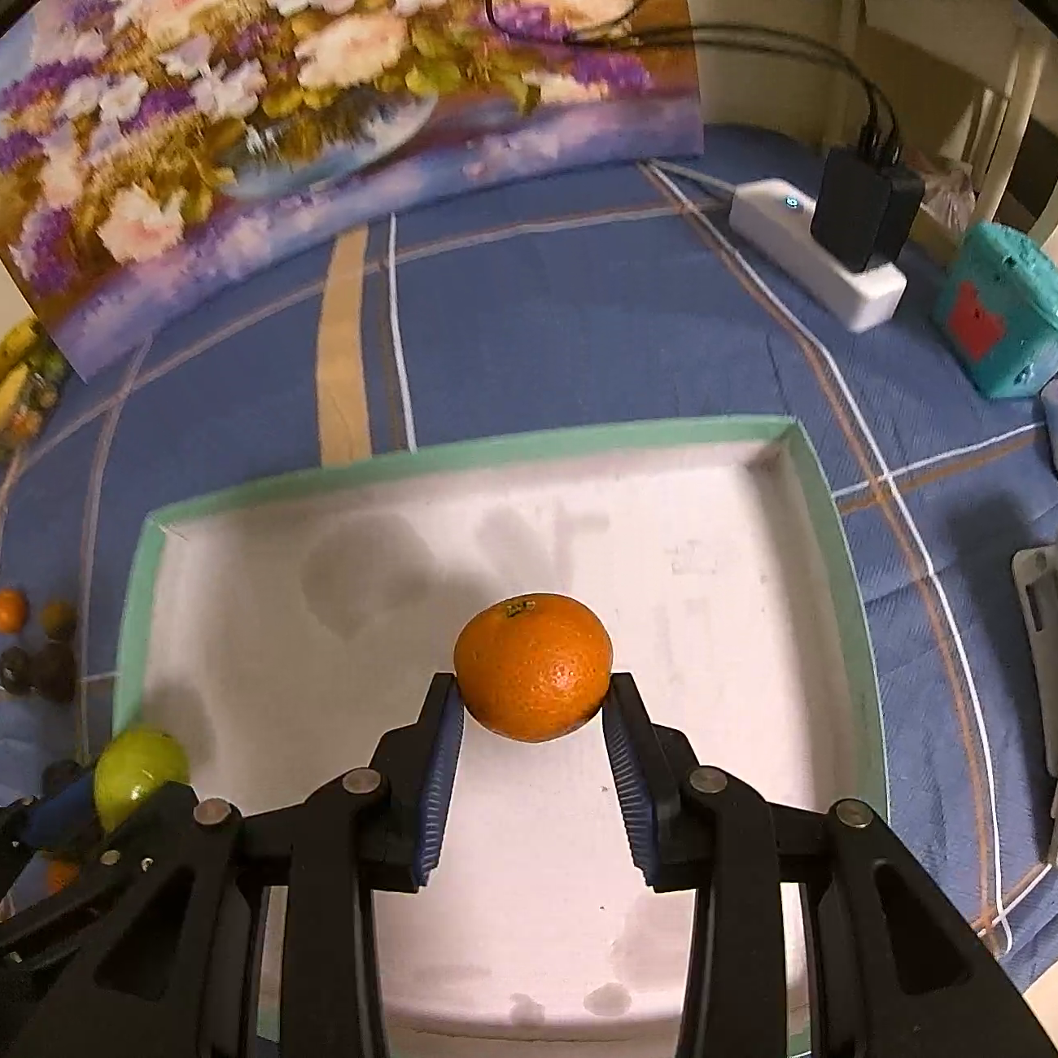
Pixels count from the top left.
**Would a line sliding down from the top of the photo reach the orange @ (531,659) before the power strip?
[A] no
[B] yes**
[A]

**Which way would a fan aimed from the power strip at the orange @ (531,659) push the air, right or left as seen by the camera?
[A] left
[B] right**
[A]

**Cutting the photo along a vertical line between the power strip and the orange @ (531,659), which half, right or left, would the power strip end up in?
[A] left
[B] right**
[B]

**To drop the tray @ (292,615) out of the shot soonest, which way should the camera pan, right or left?
[A] left
[B] right**
[B]

**In a camera frame with z pointing forward, is the z-offset from the power strip to the orange @ (531,659) negative or positive?
[A] positive
[B] negative**
[B]

**In a coordinate system for this image where y increases upward, would the orange @ (531,659) get a lower y value than the power strip?
[A] yes
[B] no**
[A]

